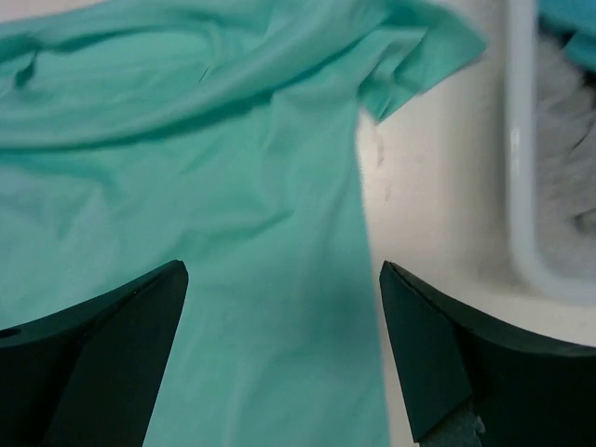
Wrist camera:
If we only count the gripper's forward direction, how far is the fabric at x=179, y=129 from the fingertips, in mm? Roughly 196 mm
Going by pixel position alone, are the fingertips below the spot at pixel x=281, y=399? No
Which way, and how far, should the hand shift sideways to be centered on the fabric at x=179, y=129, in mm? 103 mm to the left
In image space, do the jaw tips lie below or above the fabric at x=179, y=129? Below
